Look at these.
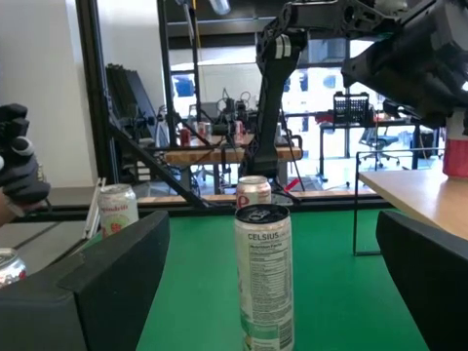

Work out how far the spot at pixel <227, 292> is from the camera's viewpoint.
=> 0.49 meters
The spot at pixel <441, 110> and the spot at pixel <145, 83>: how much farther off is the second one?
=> 3.61 meters
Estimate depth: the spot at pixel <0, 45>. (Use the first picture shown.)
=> 3.61 meters
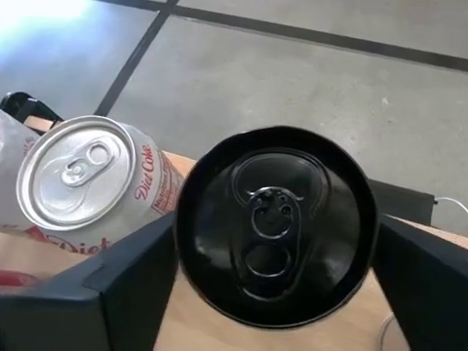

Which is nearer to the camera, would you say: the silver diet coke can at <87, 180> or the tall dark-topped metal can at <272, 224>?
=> The tall dark-topped metal can
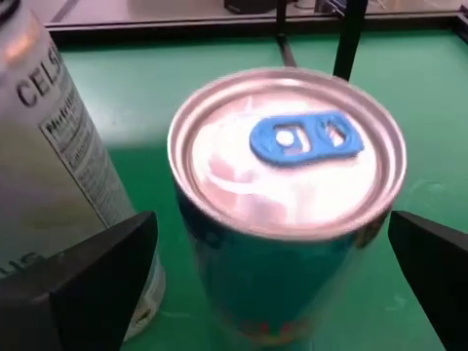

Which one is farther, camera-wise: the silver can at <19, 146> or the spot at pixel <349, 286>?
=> The spot at pixel <349, 286>
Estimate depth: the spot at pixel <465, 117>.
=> 0.27 meters
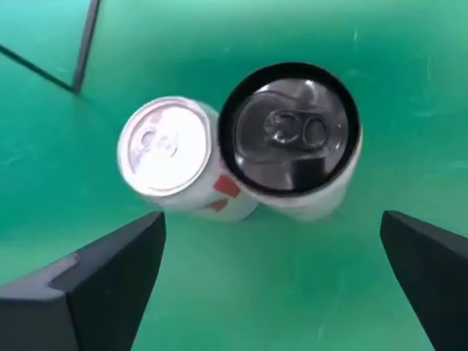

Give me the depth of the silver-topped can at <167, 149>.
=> 0.17 meters
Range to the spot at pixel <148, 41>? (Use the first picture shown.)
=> 3.91 meters
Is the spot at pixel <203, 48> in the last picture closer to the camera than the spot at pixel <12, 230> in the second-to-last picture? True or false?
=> False
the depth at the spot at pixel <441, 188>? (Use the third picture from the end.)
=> 1.18 meters
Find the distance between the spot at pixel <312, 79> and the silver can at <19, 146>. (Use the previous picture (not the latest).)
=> 0.09 meters
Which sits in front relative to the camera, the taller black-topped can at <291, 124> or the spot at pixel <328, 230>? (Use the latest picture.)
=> The taller black-topped can at <291, 124>
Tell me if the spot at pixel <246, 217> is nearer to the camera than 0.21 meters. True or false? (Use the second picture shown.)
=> True
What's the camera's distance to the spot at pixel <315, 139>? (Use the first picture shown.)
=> 4.04 meters
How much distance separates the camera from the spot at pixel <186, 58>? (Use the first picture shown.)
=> 4.06 meters
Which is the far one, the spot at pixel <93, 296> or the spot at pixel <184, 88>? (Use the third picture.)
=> The spot at pixel <184, 88>
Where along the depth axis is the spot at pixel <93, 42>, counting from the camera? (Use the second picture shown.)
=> 1.85 meters
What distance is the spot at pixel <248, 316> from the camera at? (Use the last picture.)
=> 0.26 meters
